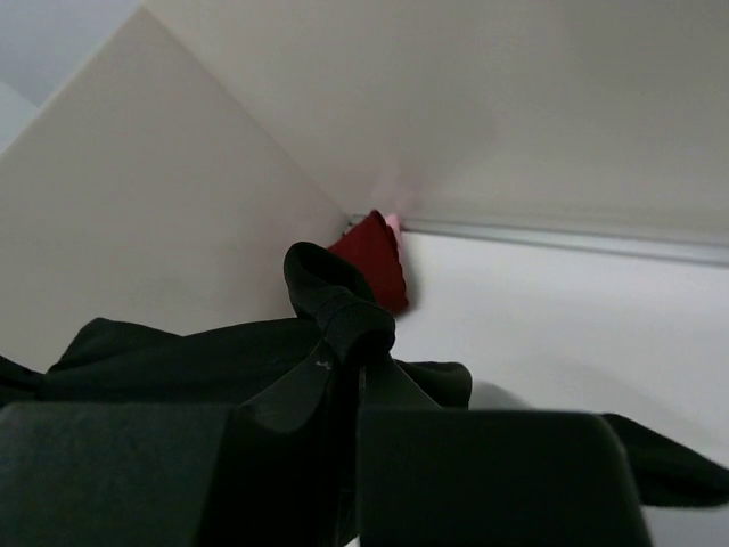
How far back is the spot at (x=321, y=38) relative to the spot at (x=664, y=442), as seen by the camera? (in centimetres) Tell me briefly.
It's 9.9 centimetres deeper.
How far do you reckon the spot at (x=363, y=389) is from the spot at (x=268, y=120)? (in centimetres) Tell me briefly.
~81.4 centimetres
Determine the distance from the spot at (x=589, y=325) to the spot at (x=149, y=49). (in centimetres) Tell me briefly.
Approximately 78.7 centimetres.
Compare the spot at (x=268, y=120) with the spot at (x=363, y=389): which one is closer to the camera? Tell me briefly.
The spot at (x=363, y=389) is closest.
